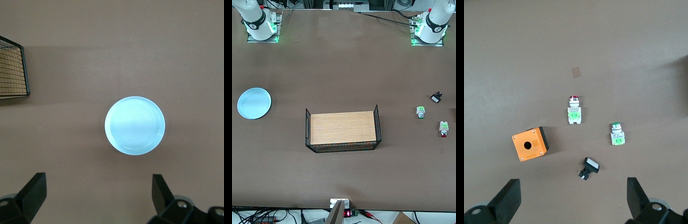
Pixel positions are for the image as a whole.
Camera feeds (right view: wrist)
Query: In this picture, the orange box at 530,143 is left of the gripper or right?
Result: Hmm, left.
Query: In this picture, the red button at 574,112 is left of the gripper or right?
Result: Hmm, left.
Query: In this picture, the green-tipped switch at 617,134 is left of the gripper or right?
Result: Hmm, right.
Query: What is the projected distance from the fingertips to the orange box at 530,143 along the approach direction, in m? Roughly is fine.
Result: 0.34 metres.
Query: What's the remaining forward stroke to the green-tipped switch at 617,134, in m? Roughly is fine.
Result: 0.36 metres ahead.
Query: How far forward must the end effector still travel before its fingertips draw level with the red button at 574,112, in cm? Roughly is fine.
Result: 37 centimetres more.
